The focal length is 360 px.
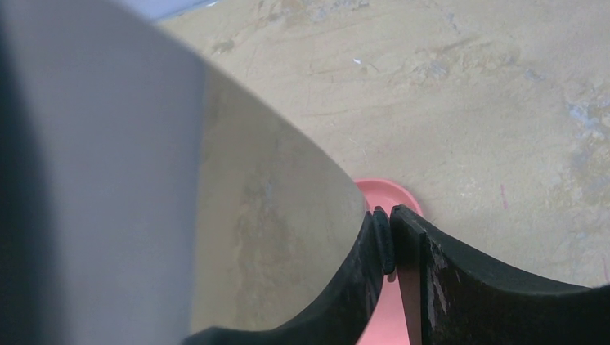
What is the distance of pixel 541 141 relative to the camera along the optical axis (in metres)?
0.237

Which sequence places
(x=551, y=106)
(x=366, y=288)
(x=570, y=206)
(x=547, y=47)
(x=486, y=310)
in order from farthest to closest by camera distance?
(x=547, y=47) → (x=551, y=106) → (x=570, y=206) → (x=366, y=288) → (x=486, y=310)

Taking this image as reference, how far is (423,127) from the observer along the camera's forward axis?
0.264m

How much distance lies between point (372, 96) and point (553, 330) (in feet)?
0.836

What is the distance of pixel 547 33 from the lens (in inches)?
10.67

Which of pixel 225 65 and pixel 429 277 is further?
pixel 225 65

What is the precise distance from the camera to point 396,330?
0.686 ft

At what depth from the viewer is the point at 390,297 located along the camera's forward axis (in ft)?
0.715

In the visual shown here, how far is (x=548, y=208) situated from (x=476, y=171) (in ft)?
0.162

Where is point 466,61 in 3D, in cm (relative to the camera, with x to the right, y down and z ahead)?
(13.0, -8.9, 27.9)

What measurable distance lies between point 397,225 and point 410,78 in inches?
7.43

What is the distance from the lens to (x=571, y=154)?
0.749 feet

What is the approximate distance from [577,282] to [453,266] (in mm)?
176

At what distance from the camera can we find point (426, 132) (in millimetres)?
262

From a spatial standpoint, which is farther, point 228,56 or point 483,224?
point 228,56

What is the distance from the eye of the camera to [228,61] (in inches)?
13.49

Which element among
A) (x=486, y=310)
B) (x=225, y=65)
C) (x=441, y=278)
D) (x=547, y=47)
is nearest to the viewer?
(x=486, y=310)

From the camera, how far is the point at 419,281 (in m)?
0.103

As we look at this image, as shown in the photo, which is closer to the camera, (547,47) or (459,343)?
(459,343)

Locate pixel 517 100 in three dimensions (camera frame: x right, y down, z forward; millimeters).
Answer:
(158, -53, 254)

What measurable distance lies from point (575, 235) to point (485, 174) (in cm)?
6.4

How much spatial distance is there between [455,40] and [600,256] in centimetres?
19.1

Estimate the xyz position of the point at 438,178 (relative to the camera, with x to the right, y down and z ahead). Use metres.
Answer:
(0.094, 0.004, 0.244)
